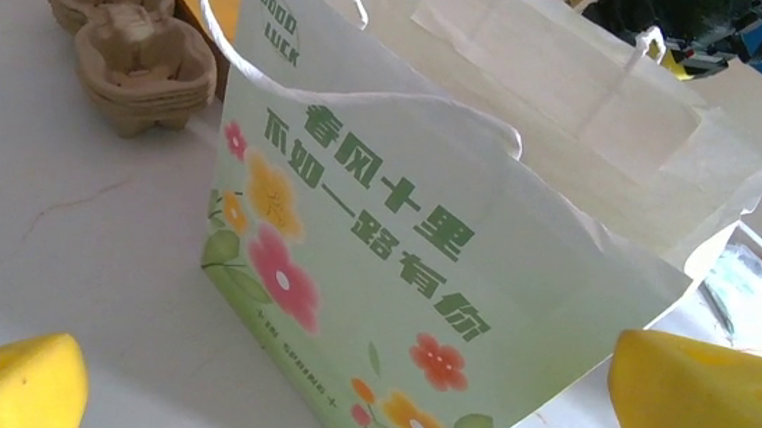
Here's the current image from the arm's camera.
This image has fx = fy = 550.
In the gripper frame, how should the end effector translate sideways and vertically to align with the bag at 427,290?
Move 0.035 meters right and 0.074 meters down.
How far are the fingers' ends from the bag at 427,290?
My estimate: 0.136 meters.
